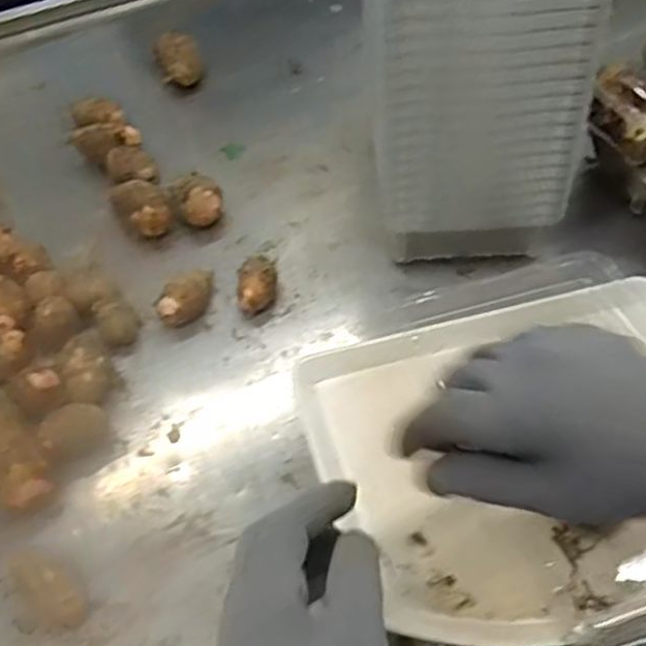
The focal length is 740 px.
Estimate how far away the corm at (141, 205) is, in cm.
75.1
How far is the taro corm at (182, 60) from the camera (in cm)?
90.6
